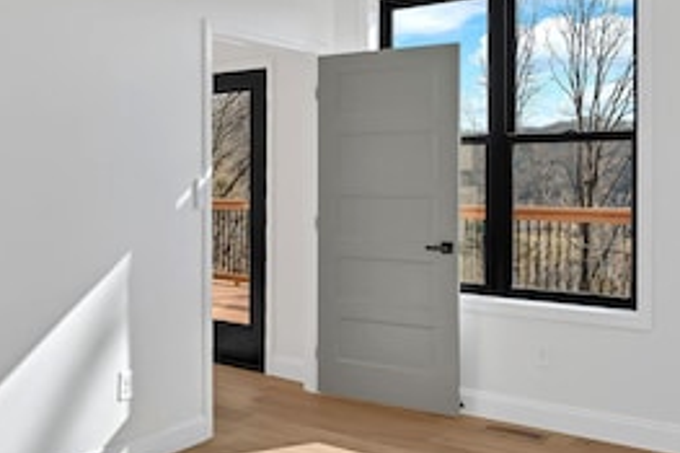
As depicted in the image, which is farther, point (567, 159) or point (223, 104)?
point (223, 104)

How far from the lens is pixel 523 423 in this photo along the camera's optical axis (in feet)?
14.0

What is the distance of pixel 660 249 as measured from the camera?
12.5ft

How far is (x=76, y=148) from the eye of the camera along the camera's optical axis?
3.37 meters

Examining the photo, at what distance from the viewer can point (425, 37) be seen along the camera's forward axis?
15.5 ft

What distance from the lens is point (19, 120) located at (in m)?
3.14

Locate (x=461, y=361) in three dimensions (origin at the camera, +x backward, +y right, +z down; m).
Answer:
(-4.49, 0.68, 0.73)

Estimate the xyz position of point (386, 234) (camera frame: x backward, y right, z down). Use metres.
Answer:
(-4.60, 0.27, 0.03)

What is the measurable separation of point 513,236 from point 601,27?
1219mm

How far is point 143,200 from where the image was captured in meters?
3.67

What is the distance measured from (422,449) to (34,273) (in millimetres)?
1954

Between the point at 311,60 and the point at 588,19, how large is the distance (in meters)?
1.65

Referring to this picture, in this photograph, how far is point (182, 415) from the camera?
156 inches

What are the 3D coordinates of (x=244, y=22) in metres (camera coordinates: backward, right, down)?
(-4.19, -0.50, -1.08)

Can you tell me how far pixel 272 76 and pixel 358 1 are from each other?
770mm

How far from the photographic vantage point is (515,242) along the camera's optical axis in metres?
4.45

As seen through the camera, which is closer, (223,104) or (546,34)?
(546,34)

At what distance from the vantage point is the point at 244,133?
5.54m

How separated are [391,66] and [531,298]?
1506mm

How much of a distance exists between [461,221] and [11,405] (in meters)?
2.45

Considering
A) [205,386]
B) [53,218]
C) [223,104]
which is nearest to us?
[53,218]

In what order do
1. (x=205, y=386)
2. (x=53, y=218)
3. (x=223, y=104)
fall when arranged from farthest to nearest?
(x=223, y=104), (x=205, y=386), (x=53, y=218)

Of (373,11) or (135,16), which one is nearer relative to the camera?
(135,16)
